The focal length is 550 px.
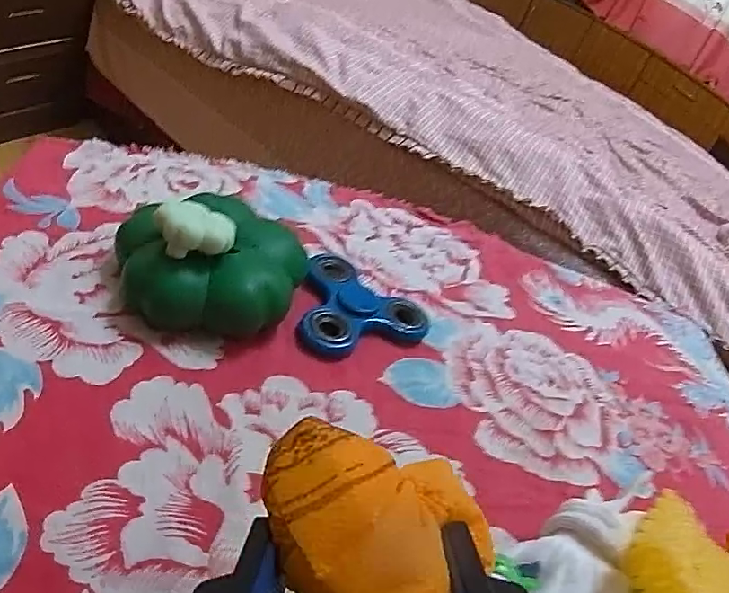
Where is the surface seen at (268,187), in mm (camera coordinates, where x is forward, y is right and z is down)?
(358, -63, -73)

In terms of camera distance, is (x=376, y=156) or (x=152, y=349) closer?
(x=152, y=349)

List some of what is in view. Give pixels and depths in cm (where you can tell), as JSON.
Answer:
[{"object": "blue fidget spinner", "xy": [352, 320], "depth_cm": 27.1}, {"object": "bed", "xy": [464, 68]}, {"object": "green pumpkin-shaped toy", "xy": [209, 274], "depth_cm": 23.3}]

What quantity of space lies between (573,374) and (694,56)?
322.0cm

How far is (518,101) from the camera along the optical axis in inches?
45.45

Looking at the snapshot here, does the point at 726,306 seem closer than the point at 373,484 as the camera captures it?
No

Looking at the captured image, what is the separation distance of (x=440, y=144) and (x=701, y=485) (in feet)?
2.151

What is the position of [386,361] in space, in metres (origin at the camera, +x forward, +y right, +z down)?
(0.267, 0.011, 0.031)

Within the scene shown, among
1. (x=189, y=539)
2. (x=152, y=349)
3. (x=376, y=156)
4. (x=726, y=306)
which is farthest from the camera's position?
(x=376, y=156)

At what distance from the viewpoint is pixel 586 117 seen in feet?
4.379

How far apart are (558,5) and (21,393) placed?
336.6 centimetres

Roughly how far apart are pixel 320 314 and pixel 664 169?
127.7 cm

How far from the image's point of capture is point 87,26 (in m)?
1.264

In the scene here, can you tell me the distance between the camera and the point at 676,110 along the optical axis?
8.280 ft

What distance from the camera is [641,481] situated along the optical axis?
0.262 meters

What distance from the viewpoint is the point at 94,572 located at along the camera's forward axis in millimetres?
145

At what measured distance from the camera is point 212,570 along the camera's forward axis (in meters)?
0.160

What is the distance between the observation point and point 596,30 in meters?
2.683
